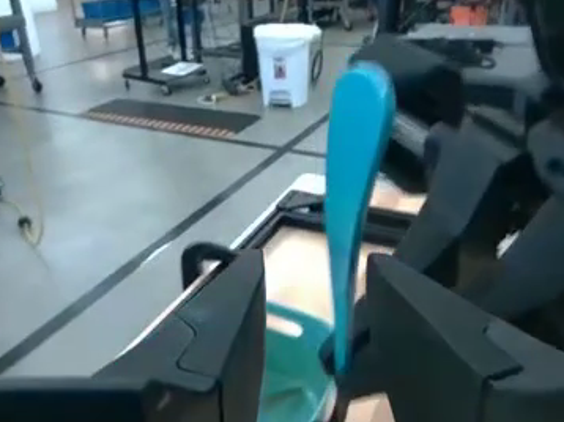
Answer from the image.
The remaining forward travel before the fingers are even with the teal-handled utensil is 1.7 cm.
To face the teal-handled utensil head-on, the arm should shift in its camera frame up.
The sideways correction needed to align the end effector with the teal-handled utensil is 1.1 cm to the right.
